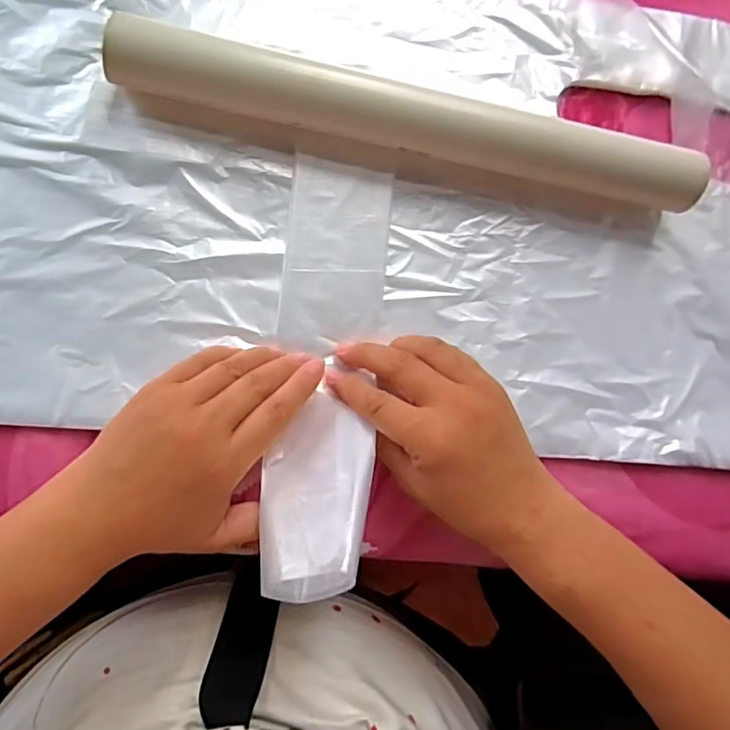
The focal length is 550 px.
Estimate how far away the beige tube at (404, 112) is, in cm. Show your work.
Opposite edges: (104, 57), (700, 201)
Real size ≈ 36.5 cm
Size in the image = √((700 − 104)² + (201 − 57)²) = 613 px
Distance = focal length × real size / size in the image = 550 × 36.5 / 613 = 32.7 cm
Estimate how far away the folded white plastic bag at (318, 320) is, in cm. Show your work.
Opposite edges: (346, 165), (306, 602)
Real size ≈ 24.3 cm
Size in the image = √((346 − 306)² + (602 − 165)²) = 439 px
Distance = focal length × real size / size in the image = 550 × 24.3 / 439 = 30.4 cm
